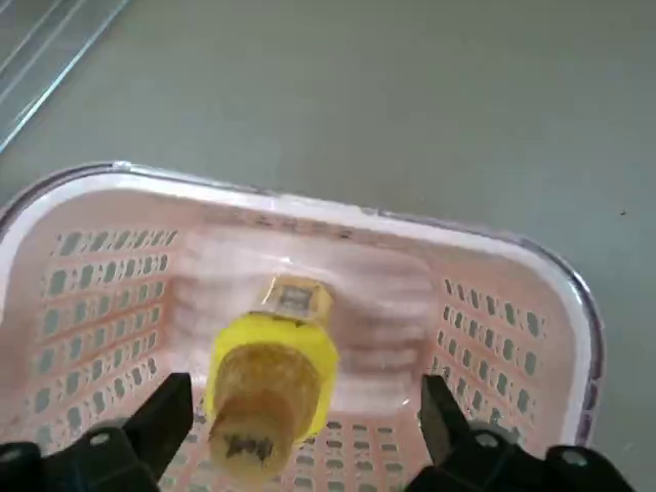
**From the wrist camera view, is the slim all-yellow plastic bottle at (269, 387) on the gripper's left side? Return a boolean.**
true

